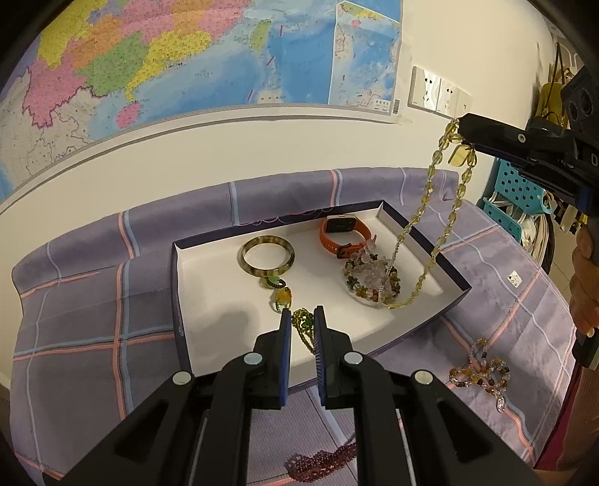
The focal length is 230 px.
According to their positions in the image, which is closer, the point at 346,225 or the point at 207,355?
the point at 207,355

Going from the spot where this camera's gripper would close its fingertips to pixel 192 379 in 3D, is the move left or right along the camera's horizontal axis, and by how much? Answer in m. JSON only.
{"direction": "left", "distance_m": 0.036}

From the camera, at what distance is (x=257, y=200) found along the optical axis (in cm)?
32.8

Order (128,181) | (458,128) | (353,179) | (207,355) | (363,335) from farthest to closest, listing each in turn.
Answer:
1. (353,179)
2. (128,181)
3. (363,335)
4. (207,355)
5. (458,128)

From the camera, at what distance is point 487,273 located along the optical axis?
0.898ft

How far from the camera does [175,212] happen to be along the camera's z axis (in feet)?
0.930

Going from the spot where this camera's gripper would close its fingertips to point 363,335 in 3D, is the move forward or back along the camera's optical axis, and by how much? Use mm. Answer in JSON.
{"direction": "forward", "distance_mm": 74}

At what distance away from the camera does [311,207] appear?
372 millimetres

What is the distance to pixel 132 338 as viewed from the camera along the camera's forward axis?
17.4cm

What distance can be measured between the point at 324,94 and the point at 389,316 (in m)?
0.313

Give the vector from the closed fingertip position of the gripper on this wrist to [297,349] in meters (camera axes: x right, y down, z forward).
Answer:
(-0.002, 0.046, 0.062)

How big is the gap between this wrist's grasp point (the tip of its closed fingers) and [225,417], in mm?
83

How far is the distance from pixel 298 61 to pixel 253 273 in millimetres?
288

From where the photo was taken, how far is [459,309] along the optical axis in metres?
0.228

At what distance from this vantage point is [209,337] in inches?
7.51

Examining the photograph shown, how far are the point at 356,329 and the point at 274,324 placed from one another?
0.078 metres

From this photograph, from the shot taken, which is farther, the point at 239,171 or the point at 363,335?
the point at 239,171

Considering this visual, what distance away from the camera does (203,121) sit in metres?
0.240

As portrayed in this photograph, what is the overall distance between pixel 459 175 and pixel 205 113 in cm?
66.1

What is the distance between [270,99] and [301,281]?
0.245 m

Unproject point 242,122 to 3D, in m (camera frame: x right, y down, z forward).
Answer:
(-0.079, -0.185, 0.265)

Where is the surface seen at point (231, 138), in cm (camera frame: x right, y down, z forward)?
(-9.5, -16.5, 27.5)

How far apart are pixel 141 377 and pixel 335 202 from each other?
37.6 cm

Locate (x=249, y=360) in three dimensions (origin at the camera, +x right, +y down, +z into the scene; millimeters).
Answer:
(-18, 37, 77)

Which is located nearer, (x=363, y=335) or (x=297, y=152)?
(x=363, y=335)

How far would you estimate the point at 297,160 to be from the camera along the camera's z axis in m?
0.338

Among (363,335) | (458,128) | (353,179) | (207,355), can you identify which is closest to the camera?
(458,128)
